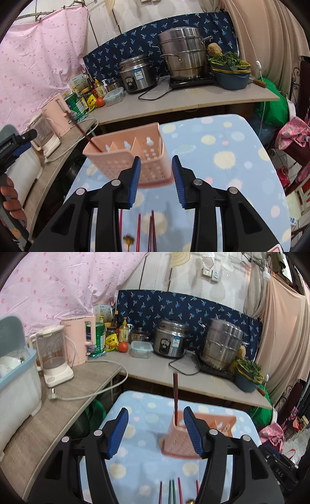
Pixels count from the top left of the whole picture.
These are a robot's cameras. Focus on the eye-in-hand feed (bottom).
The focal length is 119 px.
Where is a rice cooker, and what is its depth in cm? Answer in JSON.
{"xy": [171, 339], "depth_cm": 76.1}
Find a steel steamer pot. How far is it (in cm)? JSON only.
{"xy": [220, 345], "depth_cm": 62.8}
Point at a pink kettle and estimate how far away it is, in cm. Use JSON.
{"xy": [77, 341], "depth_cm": 46.5}
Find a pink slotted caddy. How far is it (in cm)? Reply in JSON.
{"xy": [174, 441], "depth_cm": 25.5}
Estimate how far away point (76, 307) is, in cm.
52.6
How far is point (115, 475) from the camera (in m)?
0.22
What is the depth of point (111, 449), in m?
0.07
